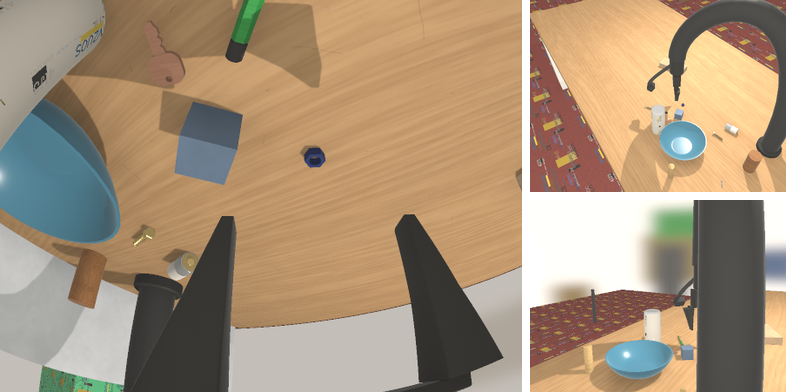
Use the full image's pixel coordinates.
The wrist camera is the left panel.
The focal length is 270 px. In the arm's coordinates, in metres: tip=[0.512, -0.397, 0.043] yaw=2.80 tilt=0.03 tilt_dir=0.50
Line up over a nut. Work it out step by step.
Nut: at (316, 161)
Spot straight below the gripper: (307, 111)
Offset right in the picture: about 0.010 m
Offset up in the picture: about -0.040 m
Picture right, in the arm's axes = (cos(yaw), sin(yaw)) = (cos(2.80), sin(2.80)) = (-0.942, 0.335)
Picture up, in the arm's axes = (-sin(yaw), cos(yaw)) = (-0.335, -0.942)
Move = offset right * picture right + offset up * picture up = 0.010 * (-0.942, 0.335) + (-0.040) * (-0.335, -0.942) = (0.004, 0.041) m
New position = tip + move = (0.512, -0.397) + (0.004, 0.041) = (0.516, -0.356) m
Distance to move = sqrt(0.004^2 + 0.041^2) = 0.041 m
Already lined up (within 0.02 m)? 0.041 >= 0.02, so no
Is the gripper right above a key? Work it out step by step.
Key: at (163, 59)
Spot straight below the gripper: (307, 111)
Offset right in the picture: about -0.082 m
Offset up in the picture: about 0.039 m
Picture right, in the arm's axes = (cos(yaw), sin(yaw)) = (cos(2.80), sin(2.80)) = (-0.942, 0.335)
Picture up, in the arm's axes = (-sin(yaw), cos(yaw)) = (-0.335, -0.942)
Move = offset right * picture right + offset up * picture up = -0.082 * (-0.942, 0.335) + 0.039 * (-0.335, -0.942) = (0.064, -0.064) m
New position = tip + move = (0.512, -0.397) + (0.064, -0.064) = (0.576, -0.461) m
Distance to move = sqrt(0.064^2 + (-0.064)^2) = 0.091 m
Lined up (within 0.02 m)? 0.091 >= 0.02, so no
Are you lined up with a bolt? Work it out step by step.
Bolt: at (146, 235)
Spot straight below the gripper: (307, 111)
Offset right in the picture: about -0.155 m
Offset up in the picture: about -0.147 m
Picture right, in the arm's axes = (cos(yaw), sin(yaw)) = (cos(2.80), sin(2.80)) = (-0.942, 0.335)
Picture up, in the arm's axes = (-sin(yaw), cos(yaw)) = (-0.335, -0.942)
Move = offset right * picture right + offset up * picture up = -0.155 * (-0.942, 0.335) + (-0.147) * (-0.335, -0.942) = (0.195, 0.087) m
New position = tip + move = (0.512, -0.397) + (0.195, 0.087) = (0.707, -0.310) m
Distance to move = sqrt(0.195^2 + 0.087^2) = 0.214 m
Lined up (within 0.02 m)? 0.214 >= 0.02, so no
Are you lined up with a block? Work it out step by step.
Block: at (208, 143)
Spot straight below the gripper: (307, 111)
Offset right in the picture: about -0.055 m
Offset up in the picture: about 0.002 m
Picture right, in the arm's axes = (cos(yaw), sin(yaw)) = (cos(2.80), sin(2.80)) = (-0.942, 0.335)
Picture up, in the arm's axes = (-sin(yaw), cos(yaw)) = (-0.335, -0.942)
Move = offset right * picture right + offset up * picture up = -0.055 * (-0.942, 0.335) + 0.002 * (-0.335, -0.942) = (0.051, -0.020) m
New position = tip + move = (0.512, -0.397) + (0.051, -0.020) = (0.563, -0.417) m
Distance to move = sqrt(0.051^2 + (-0.020)^2) = 0.055 m
Lined up (within 0.02 m)? 0.055 >= 0.02, so no
